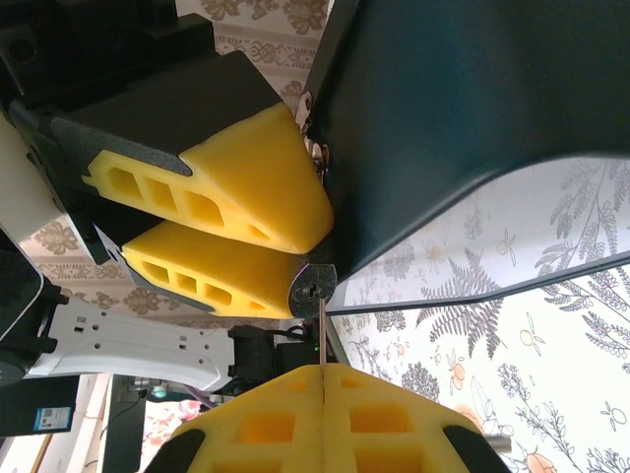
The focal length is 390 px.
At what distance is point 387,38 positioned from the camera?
3.33 inches

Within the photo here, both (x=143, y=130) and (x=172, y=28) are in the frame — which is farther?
(x=172, y=28)

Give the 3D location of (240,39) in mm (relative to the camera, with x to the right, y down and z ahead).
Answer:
(-126, -320, 623)

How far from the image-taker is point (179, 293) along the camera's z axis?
13.8cm

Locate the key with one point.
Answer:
[322, 336]

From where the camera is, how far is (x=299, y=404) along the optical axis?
0.072 metres

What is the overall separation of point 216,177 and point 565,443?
20.1cm

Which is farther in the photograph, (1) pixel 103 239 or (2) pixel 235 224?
(1) pixel 103 239

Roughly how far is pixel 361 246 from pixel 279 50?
632 millimetres

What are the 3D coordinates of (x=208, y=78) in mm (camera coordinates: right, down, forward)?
(-31, -45, 109)

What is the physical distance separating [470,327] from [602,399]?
0.088m

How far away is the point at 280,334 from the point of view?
53.8 cm

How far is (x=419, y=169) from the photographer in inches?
2.87

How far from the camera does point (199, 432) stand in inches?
2.49

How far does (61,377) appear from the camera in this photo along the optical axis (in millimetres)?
944

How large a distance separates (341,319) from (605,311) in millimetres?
341

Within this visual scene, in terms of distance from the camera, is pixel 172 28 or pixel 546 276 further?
pixel 546 276

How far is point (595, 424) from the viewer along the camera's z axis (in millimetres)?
166
